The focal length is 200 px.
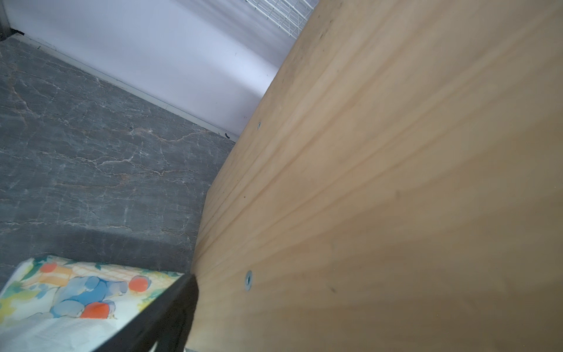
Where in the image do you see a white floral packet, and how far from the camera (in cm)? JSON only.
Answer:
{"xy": [76, 292], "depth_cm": 17.5}

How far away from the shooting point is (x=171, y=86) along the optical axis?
0.385m

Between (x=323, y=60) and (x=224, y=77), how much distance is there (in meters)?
0.315

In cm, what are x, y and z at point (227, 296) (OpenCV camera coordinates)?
(-4.0, 8.0, 13.9)

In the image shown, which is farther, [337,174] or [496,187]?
[337,174]

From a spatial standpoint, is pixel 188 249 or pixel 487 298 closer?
pixel 487 298

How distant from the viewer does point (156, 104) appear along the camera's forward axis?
0.380m

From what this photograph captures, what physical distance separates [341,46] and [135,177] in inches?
13.01

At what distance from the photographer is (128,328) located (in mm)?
62

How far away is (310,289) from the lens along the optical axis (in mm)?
74

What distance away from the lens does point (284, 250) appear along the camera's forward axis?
9.4 cm

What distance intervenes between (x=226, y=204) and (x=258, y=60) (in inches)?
10.41

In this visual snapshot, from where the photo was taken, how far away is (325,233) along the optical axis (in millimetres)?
74

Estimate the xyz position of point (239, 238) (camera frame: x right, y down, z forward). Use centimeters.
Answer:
(-3.5, 4.7, 15.2)

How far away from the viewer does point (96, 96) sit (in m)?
0.326

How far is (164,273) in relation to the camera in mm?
221

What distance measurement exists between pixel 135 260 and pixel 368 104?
0.314 m

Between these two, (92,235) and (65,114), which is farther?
(65,114)
